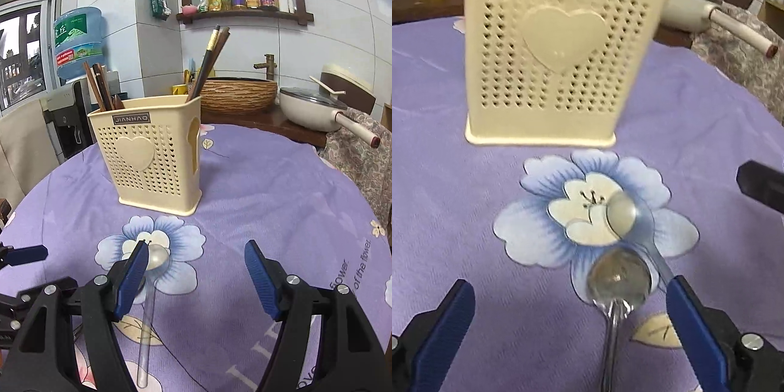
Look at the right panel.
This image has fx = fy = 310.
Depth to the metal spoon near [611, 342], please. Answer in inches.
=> Around 6.2 in.
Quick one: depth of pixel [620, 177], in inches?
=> Around 9.8 in.
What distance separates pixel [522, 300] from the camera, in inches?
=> Around 6.5 in.
